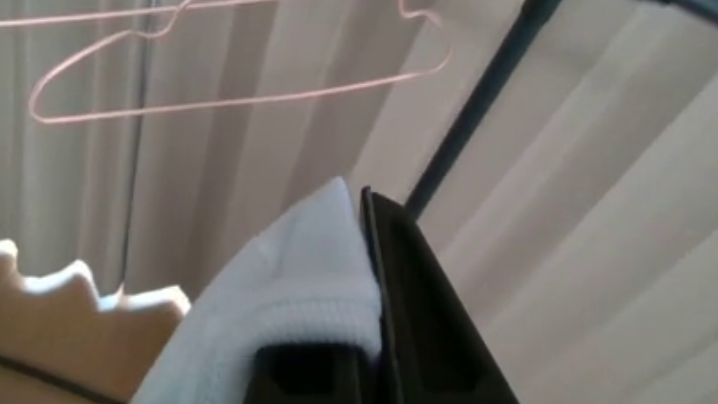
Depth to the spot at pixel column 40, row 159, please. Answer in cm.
Approximately 113.5 centimeters
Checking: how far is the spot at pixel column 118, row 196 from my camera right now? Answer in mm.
Approximately 1143 millimeters
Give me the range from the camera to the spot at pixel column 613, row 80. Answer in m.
Approximately 0.865 meters
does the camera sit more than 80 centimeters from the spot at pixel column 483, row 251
Yes
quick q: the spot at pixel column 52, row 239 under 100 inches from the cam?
Yes
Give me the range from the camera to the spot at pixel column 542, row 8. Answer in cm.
Approximately 43.2 centimeters
